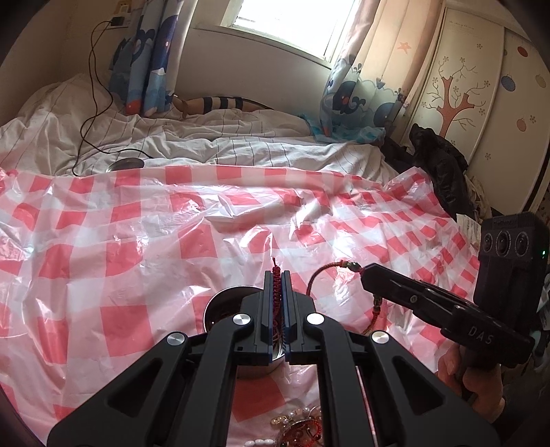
Looking at this photo, what's the depth of pixel (169, 213), in inches? Roughly is fine. -> 13
depth from camera for pixel (189, 196)
(in inches) Roughly is fine. -> 15
Roughly how far is pixel (224, 329) from pixel (189, 196) in the actual scene, in inches? Roughly is fine. -> 13
quick check: pixel (407, 325) or pixel (223, 162) closer to cam? -> pixel (407, 325)
Estimate how far from the lens pixel (106, 293) is. (in inches) Roughly is fine. -> 7
